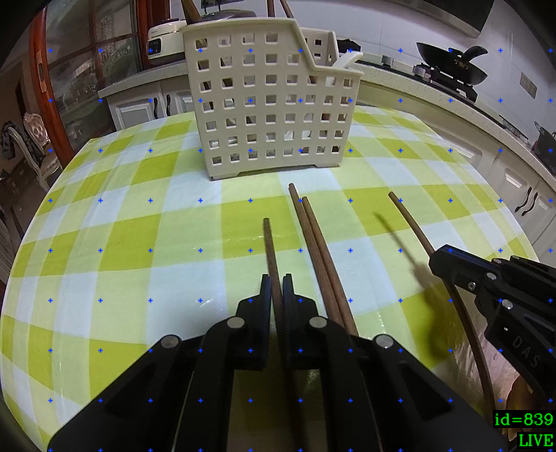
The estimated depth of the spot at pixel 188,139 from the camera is 26.8 cm.
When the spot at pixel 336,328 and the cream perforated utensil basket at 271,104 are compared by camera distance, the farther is the cream perforated utensil basket at 271,104.
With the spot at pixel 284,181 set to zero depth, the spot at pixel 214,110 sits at -5.6 cm.
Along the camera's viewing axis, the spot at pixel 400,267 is 14.3 cm out.
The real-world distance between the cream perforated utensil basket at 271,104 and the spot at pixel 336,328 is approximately 16.4 cm.
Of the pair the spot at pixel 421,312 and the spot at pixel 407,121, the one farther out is the spot at pixel 407,121.
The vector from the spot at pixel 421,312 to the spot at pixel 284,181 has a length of 16.5 cm.
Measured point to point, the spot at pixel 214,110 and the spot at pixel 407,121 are 42.7 cm apart.
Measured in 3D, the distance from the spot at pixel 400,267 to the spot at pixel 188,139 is 29.9 cm.
